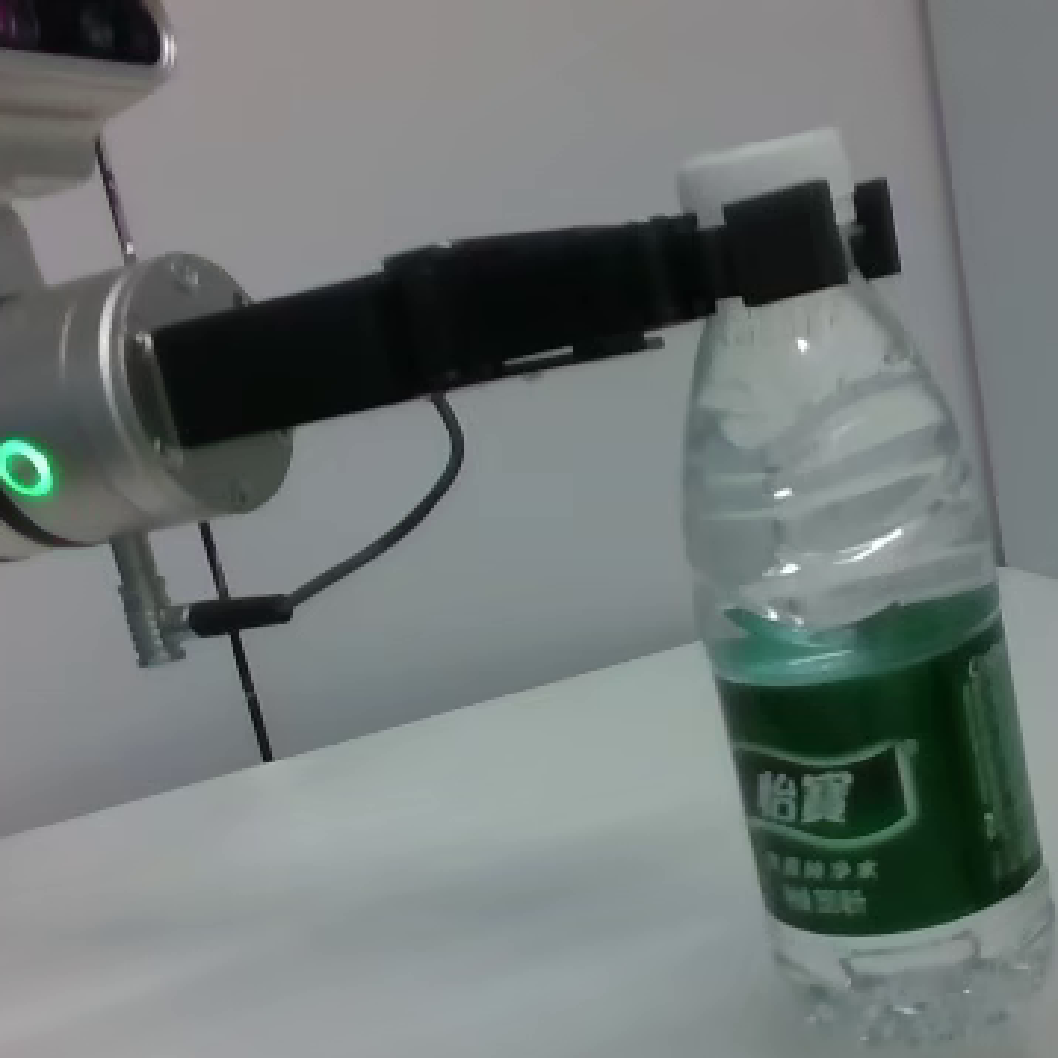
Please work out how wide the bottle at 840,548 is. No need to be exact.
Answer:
58 mm
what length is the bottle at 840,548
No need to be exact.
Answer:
153 mm
